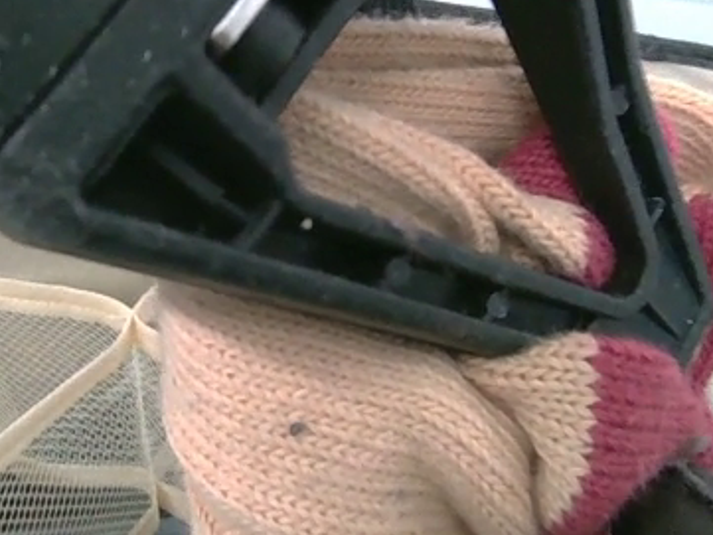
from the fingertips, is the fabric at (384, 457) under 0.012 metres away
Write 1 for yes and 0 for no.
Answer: 0
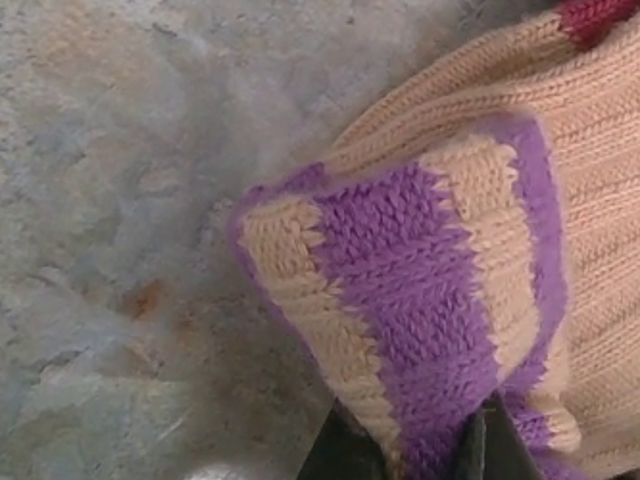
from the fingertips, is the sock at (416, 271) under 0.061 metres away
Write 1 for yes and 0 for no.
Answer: 1
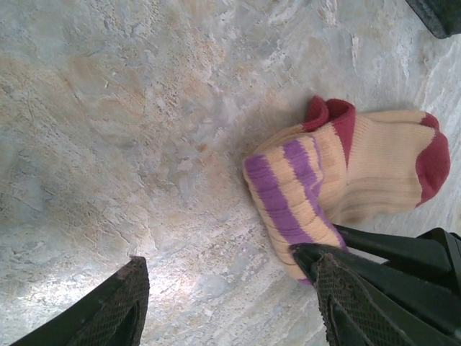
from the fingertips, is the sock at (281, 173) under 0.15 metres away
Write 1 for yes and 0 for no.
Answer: 1
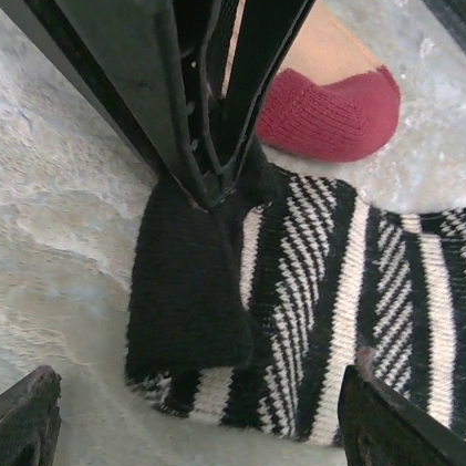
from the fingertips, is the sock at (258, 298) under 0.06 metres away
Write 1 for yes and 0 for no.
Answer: 1
